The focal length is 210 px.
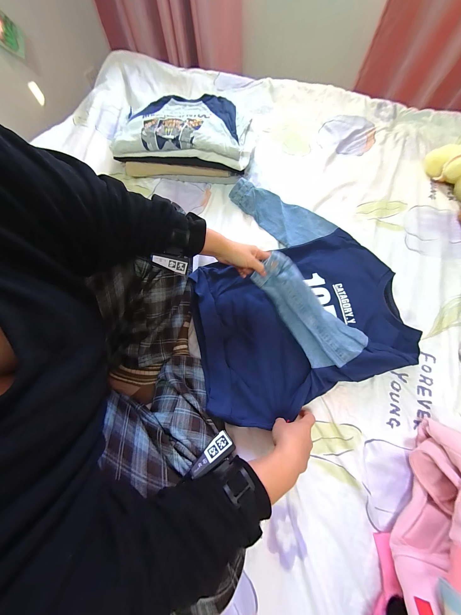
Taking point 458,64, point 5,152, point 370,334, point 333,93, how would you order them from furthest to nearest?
1. point 458,64
2. point 333,93
3. point 370,334
4. point 5,152

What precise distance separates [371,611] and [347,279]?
57.4 cm

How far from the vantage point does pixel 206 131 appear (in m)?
0.569

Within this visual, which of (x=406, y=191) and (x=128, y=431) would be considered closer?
(x=128, y=431)

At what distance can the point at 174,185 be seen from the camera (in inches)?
26.92

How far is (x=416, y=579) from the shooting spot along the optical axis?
28.4 cm

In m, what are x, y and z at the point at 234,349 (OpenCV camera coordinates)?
(0.009, 0.094, 0.471)

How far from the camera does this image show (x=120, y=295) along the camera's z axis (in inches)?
15.97

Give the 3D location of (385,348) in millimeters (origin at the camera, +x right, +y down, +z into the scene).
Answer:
(325, 87, 441)

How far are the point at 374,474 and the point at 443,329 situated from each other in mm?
348

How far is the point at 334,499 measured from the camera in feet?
1.225

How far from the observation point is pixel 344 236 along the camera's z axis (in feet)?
1.839

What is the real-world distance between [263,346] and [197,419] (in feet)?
0.666

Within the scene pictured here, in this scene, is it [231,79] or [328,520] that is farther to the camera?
[231,79]

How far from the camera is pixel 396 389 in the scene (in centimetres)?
44.3

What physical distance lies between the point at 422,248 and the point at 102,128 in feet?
3.550

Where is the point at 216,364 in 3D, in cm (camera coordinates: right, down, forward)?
(-3.1, 12.4, 45.4)

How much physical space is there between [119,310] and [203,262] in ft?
0.767

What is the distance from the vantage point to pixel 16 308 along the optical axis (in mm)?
196

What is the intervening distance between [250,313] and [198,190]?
443 mm

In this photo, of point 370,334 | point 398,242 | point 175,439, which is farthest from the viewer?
point 398,242

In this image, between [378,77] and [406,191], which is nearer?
[406,191]

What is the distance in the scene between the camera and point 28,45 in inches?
34.27
